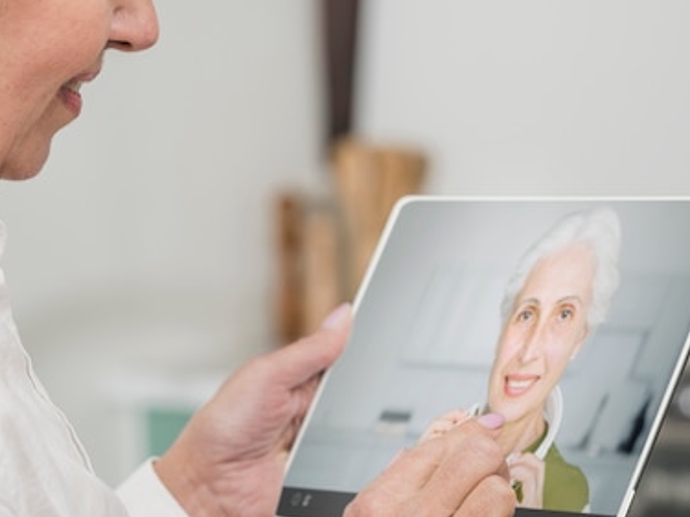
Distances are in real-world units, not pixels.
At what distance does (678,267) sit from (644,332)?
5cm

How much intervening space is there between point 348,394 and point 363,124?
220 centimetres

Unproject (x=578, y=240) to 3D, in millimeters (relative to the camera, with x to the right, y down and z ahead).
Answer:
(169, -13, 1176)

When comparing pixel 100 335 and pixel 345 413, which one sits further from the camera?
pixel 100 335

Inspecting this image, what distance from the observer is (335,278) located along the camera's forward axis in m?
3.23

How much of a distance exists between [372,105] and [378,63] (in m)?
0.09

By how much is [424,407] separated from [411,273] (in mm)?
134

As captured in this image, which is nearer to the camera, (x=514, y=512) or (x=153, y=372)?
(x=514, y=512)

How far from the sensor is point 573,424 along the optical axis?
1076mm

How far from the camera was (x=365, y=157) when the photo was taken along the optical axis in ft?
10.5

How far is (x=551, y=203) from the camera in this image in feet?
3.98

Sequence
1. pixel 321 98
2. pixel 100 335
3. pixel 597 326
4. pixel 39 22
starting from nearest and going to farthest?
pixel 39 22 < pixel 597 326 < pixel 100 335 < pixel 321 98

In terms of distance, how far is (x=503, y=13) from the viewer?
321 cm

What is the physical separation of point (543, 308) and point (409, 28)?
2.21 metres

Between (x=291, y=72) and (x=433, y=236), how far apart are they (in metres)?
2.12

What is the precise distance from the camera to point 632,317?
3.64 ft

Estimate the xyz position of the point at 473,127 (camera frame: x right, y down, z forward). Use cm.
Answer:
(26, -26, 326)

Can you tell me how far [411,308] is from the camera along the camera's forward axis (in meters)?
1.25

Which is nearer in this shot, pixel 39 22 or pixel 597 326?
pixel 39 22

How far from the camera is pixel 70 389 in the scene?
9.39 feet

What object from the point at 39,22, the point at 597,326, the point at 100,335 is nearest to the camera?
the point at 39,22

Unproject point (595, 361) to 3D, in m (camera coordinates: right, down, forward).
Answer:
(0.17, 0.07, 1.10)

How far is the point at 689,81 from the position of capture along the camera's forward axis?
3027mm
